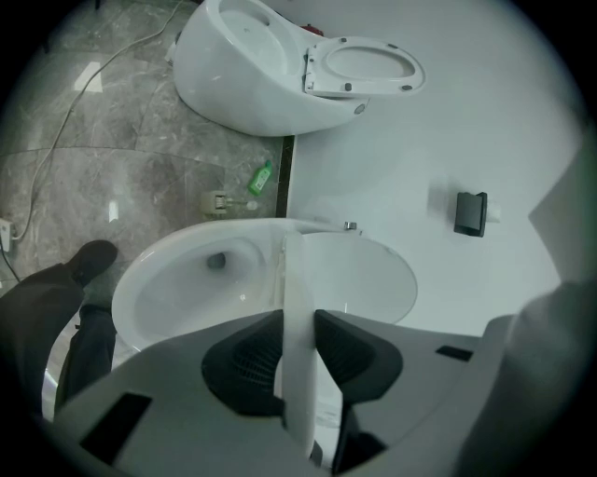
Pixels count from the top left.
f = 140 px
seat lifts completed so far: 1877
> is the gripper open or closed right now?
closed around something thin and white
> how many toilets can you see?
two
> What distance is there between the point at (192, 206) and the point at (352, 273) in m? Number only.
0.681
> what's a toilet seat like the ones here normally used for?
it's for sitting on while using the toilet.
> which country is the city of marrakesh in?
marrakesh is in morocco.
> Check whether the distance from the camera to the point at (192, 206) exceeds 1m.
no
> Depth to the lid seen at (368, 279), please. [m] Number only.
0.414
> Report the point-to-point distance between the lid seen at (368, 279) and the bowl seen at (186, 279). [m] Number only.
0.612
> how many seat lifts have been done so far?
1877 seat lifts
